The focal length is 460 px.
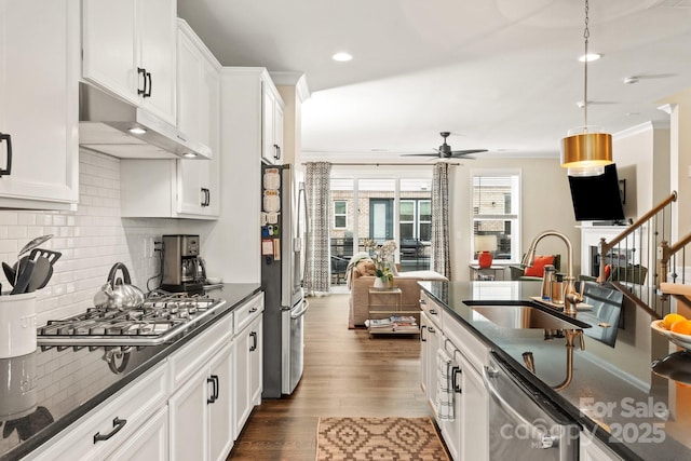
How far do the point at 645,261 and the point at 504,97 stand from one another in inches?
139

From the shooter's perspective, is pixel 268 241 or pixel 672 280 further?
pixel 672 280

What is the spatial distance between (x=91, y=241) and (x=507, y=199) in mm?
8109

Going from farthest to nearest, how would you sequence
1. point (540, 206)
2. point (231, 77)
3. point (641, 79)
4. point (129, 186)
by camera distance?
point (540, 206) → point (641, 79) → point (231, 77) → point (129, 186)

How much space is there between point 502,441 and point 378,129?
5555mm

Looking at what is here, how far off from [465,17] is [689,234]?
2.90 meters

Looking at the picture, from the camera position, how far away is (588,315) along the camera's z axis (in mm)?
2002

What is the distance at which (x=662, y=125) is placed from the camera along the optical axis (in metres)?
6.35

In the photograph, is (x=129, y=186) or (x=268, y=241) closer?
(x=129, y=186)

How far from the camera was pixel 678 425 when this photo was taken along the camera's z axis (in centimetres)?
86

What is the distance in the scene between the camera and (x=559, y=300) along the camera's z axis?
7.36 ft

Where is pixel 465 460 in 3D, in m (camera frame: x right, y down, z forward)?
(0.54, 1.03, 2.06)

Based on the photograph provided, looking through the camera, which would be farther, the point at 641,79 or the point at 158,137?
the point at 641,79

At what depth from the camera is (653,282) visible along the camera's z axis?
235 inches

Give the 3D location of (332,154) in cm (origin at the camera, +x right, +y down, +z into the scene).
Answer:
(-26, -146, 885)

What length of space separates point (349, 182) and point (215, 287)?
6189mm

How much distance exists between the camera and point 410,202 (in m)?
9.01

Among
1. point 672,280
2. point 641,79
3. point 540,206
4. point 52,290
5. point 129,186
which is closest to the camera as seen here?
point 52,290

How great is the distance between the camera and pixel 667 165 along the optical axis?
21.2ft

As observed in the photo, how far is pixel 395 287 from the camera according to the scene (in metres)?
5.79

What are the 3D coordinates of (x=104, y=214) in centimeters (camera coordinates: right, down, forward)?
(-126, -8, 239)

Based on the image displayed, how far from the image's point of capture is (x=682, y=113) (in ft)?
16.7

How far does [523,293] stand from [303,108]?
362 cm
